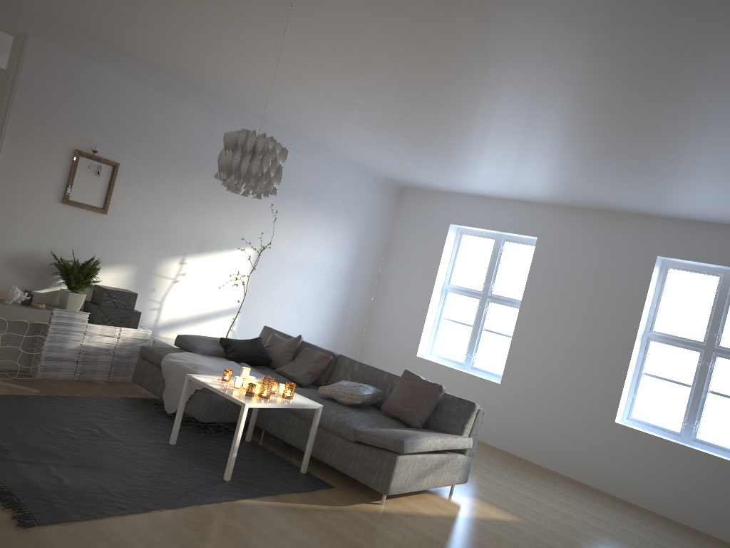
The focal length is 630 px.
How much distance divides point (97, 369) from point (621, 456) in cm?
501

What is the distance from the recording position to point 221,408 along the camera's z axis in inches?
193

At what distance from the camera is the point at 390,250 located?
849cm

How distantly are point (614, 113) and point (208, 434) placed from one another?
3.62 meters

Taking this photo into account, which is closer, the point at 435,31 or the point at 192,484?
the point at 435,31

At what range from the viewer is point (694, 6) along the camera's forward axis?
96.9 inches

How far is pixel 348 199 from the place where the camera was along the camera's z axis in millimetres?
7854

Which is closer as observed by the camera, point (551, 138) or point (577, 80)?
point (577, 80)

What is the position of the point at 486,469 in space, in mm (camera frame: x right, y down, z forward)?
(1150, 1750, 5980)

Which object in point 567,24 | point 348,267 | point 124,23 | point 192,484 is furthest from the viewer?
point 348,267

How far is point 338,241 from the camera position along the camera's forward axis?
787cm

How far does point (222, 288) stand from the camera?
6.70 m

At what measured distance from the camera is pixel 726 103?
3.27 meters

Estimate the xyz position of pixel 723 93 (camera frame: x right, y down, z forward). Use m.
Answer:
(1.79, -0.95, 3.16)

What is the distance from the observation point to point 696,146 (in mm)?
4034

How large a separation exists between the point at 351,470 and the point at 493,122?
8.80 feet

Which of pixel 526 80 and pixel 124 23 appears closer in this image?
pixel 526 80

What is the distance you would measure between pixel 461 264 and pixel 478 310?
67cm

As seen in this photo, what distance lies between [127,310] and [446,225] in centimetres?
403

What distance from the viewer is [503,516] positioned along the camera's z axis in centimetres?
468

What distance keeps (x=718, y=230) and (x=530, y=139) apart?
8.14 feet

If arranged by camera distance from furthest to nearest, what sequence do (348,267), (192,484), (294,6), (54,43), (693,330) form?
(348,267) > (693,330) > (54,43) > (192,484) > (294,6)

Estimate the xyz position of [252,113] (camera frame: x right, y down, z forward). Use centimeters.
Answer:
(-113, -171, 635)
